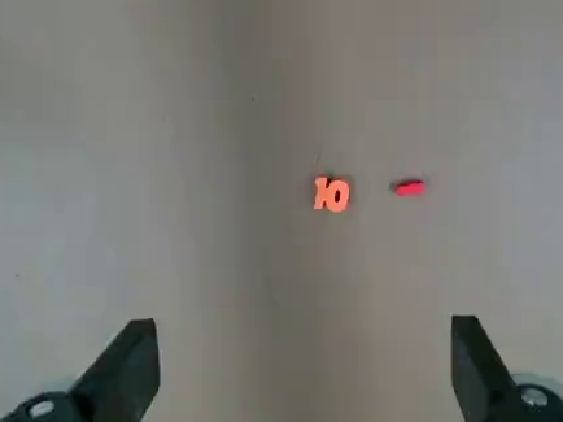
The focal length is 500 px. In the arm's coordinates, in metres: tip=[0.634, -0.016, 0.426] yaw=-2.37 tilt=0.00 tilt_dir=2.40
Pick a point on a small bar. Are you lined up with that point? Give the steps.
Small bar: at (411, 190)
Where the gripper would land: (330, 147)
Gap right in the image ≈ 0.093 m
Gap up in the image ≈ -0.050 m
Image right, in the arm's axes = (cos(yaw), sin(yaw)) = (cos(-2.37), sin(-2.37)) = (-0.717, -0.697)
Image up, in the arm's axes = (-sin(yaw), cos(yaw)) = (0.697, -0.717)
Move = gap right × image right + gap up × image up = 0.093 × (-0.717, -0.697) + (-0.050) × (0.697, -0.717) = (-0.102, -0.029) m
Goal = tip + move = (0.634, -0.016) + (-0.102, -0.029) = (0.532, -0.045) m
Length of the move = √((-0.102)² + (-0.029)²) = 0.106 m
Lined up (within 0.02 m)? 0.106 ≥ 0.02, so no
